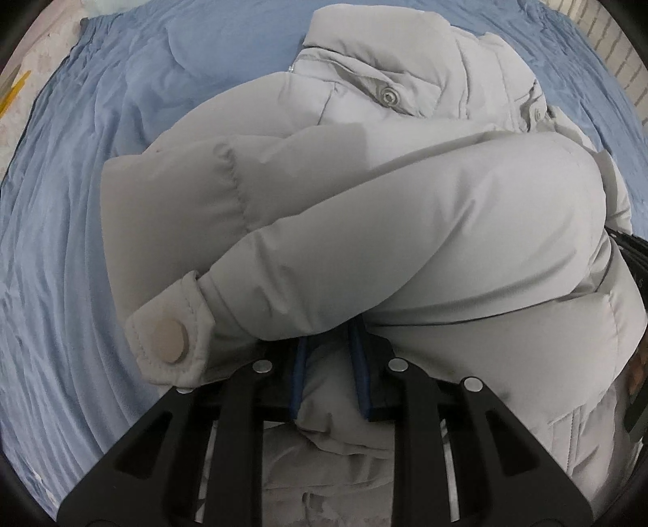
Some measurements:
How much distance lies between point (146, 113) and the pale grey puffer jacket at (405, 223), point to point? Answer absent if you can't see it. 324 millimetres.
